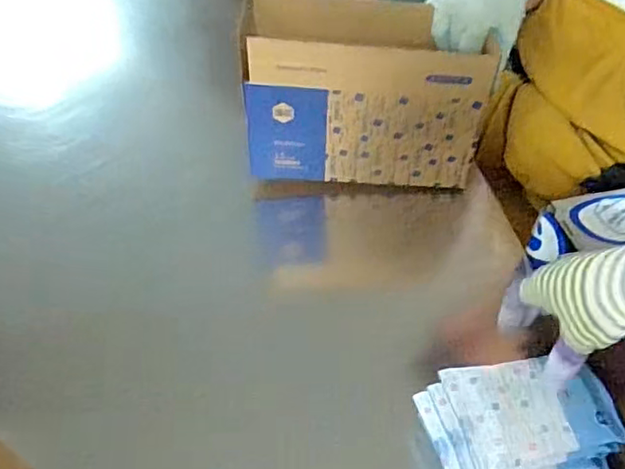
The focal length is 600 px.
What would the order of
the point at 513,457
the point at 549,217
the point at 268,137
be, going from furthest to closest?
1. the point at 268,137
2. the point at 549,217
3. the point at 513,457

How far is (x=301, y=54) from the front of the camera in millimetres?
584

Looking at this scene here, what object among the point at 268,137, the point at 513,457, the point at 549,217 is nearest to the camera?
the point at 513,457

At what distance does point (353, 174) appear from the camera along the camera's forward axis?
0.68 m

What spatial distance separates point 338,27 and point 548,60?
0.27 meters

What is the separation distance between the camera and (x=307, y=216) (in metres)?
0.73

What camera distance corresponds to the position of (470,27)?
0.60 metres

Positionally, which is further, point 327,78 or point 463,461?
point 327,78

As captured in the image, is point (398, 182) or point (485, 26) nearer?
point (485, 26)

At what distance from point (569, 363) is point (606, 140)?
0.36 metres

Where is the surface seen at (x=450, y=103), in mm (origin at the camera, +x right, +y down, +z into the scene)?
(140, -130, 600)

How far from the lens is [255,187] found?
2.393ft

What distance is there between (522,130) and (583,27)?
143mm

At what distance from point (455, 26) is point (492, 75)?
68mm

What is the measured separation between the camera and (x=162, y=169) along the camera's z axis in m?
1.19

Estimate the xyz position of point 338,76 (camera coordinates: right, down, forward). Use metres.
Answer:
(0.028, -0.151, 0.594)

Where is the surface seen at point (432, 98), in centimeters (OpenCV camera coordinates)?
(12.2, -13.5, 60.1)

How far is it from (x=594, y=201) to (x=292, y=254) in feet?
1.17

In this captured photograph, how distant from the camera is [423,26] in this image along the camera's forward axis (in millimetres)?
629

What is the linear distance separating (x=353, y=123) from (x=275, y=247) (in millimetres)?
195

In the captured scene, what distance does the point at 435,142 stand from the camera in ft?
2.09

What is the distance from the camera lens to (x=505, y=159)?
0.78 metres

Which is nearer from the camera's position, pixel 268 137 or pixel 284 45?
pixel 284 45
